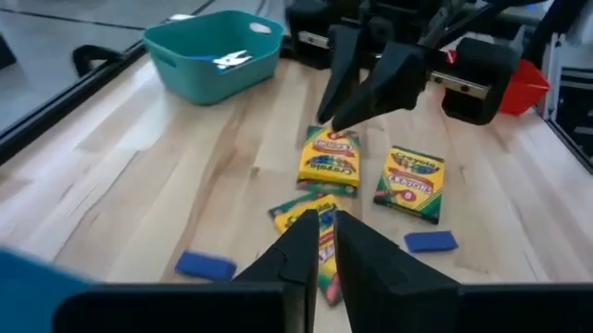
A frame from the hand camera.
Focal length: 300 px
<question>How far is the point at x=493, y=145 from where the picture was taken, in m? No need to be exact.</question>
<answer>0.44m</answer>
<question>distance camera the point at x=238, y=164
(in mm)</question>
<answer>365mm</answer>
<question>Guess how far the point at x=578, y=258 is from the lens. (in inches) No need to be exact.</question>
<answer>12in</answer>
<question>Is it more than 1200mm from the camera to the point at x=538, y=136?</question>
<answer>no</answer>
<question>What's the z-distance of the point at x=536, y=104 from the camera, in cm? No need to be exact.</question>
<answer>53cm</answer>
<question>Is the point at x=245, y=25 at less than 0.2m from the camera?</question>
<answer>no</answer>
